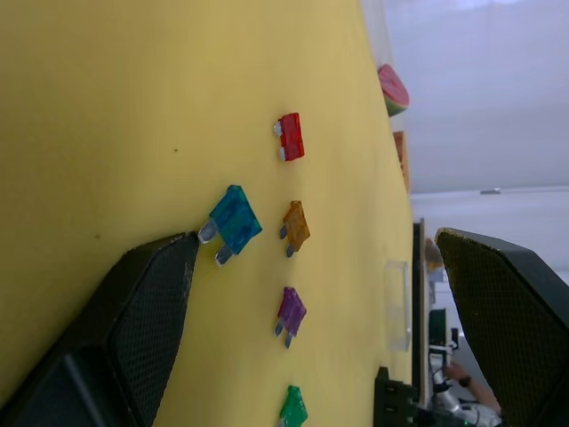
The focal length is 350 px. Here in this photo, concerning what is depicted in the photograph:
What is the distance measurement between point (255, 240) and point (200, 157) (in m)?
0.040

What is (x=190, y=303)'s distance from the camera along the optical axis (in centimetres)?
9.4

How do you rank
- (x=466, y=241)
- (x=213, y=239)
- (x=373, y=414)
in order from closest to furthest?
1. (x=466, y=241)
2. (x=213, y=239)
3. (x=373, y=414)

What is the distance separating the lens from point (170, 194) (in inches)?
3.63

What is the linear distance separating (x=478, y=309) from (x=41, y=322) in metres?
0.088

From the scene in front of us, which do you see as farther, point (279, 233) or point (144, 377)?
point (279, 233)

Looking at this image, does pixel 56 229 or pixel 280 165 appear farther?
pixel 280 165

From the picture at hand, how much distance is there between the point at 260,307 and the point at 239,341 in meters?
0.018

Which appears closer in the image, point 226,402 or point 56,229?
point 56,229

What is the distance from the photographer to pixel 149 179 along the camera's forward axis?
0.086 metres

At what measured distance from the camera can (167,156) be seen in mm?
92

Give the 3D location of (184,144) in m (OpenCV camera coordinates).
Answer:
(-0.028, -0.020, 0.098)

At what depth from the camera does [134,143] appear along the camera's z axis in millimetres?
82

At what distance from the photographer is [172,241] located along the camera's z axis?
0.259 feet

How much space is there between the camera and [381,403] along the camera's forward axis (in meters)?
0.315

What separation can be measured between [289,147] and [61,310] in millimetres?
114

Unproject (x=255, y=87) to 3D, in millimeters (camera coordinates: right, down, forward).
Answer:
(-11, -50, 136)

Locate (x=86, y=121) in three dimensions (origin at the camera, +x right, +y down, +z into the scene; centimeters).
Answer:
(-4.1, -2.0, 7.2)

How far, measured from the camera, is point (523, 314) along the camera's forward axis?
64mm

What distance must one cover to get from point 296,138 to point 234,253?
70mm

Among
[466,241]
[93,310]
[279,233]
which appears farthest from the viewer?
[279,233]

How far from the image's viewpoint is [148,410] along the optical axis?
0.211 feet

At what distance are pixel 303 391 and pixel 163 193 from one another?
0.405ft
